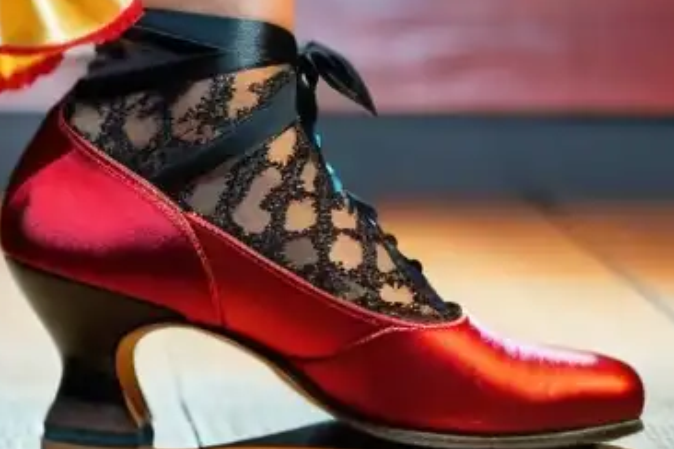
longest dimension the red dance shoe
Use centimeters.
About 23.2 cm, I think.
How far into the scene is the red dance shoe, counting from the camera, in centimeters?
About 97.3 cm.
